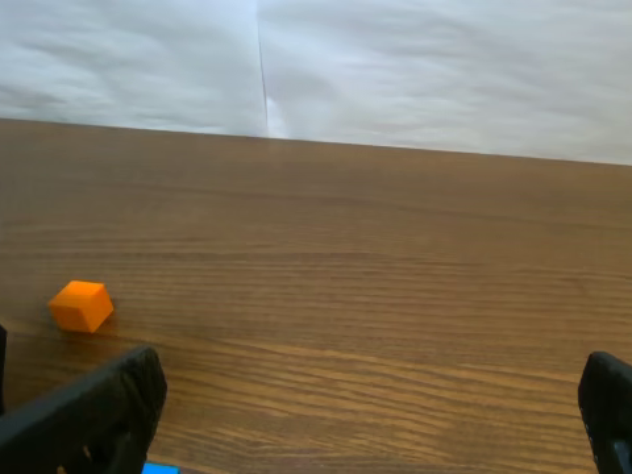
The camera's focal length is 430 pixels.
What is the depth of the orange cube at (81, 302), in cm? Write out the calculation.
Real size ≈ 3.9 cm
Edge pixels: (81, 281), (81, 332)
Size in pixels = 332 − 281 = 51 px
Distance from the camera = focal length × real size ÷ size in pixels = 430 × 3.9 ÷ 51 = 32.9 cm
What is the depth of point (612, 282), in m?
0.388
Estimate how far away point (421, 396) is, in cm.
28.3
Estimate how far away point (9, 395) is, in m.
0.273
